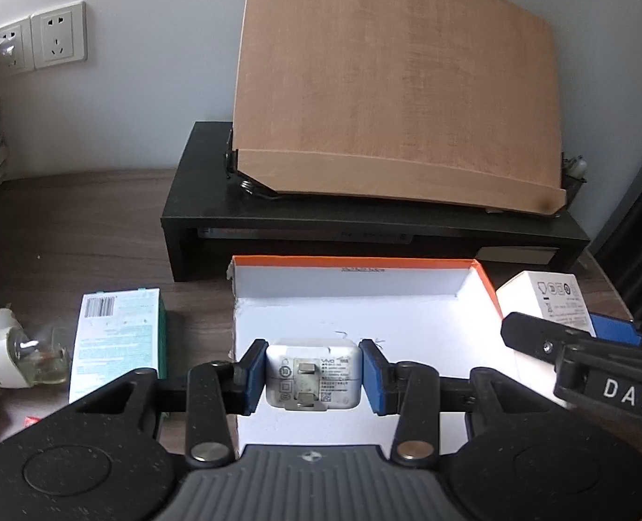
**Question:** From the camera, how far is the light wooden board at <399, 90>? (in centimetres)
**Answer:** 30

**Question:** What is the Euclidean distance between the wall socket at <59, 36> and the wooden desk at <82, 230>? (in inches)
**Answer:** 10

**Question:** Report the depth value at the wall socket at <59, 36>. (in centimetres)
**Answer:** 27

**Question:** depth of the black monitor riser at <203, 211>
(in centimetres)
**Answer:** 26

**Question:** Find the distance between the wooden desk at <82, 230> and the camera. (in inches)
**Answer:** 13

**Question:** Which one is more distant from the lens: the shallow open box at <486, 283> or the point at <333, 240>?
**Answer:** point at <333, 240>

